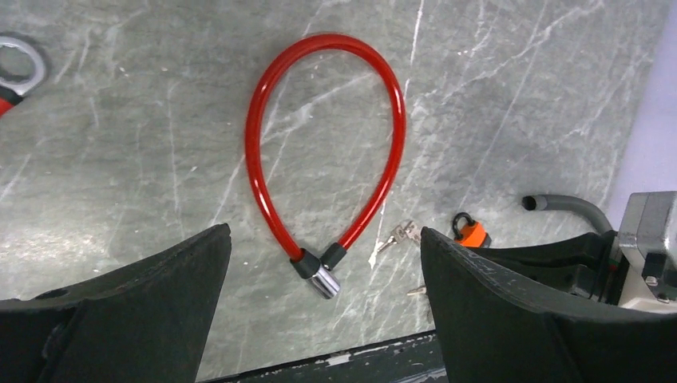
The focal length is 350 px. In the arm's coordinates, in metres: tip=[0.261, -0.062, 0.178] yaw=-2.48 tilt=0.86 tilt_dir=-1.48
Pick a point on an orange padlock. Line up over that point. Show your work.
Orange padlock: pixel (471, 235)
Going straight down, the gripper lands at: (224, 179)
Offset right in the picture ≈ 0.306 m
Offset up in the picture ≈ -0.094 m
Picture right, in the arm's axes = (cos(yaw), sin(yaw)) = (cos(-2.48), sin(-2.48)) = (-0.789, -0.614)
Picture up, in the arm's axes = (-sin(yaw), cos(yaw)) = (0.614, -0.789)
Move = offset right × picture right + offset up × picture up = 0.306 × (-0.789, -0.614) + (-0.094) × (0.614, -0.789) = (-0.299, -0.114) m
New position = tip + move = (0.261, -0.062) + (-0.299, -0.114) = (-0.038, -0.176) m
Length of the move = √((-0.299)² + (-0.114)²) = 0.320 m
Lined up to begin with (within 0.02 m)? 0.320 ≥ 0.02, so no
